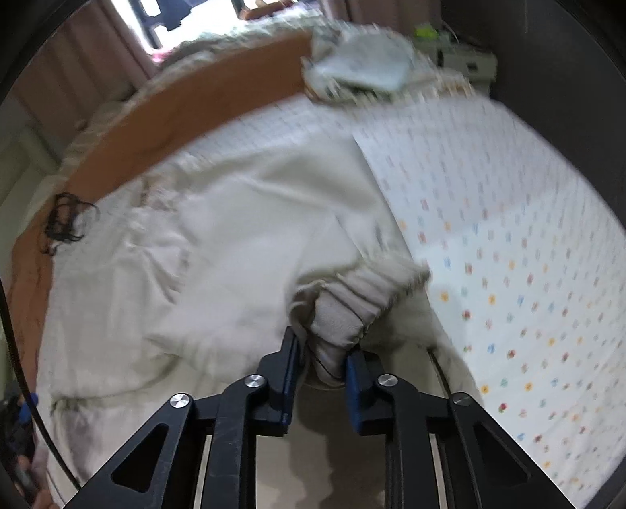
the spot at (450, 155) distance from lens - 10 inches
the dotted sheet at pixel (516, 235) depth from viewpoint - 7 inches
spatial distance the spot at (154, 228) to the dotted sheet at pixel (516, 235) - 19 inches
the spot at (450, 155) ↔ the spot at (475, 231) distance - 5 inches
the spot at (121, 241) z distance from camera - 14 inches
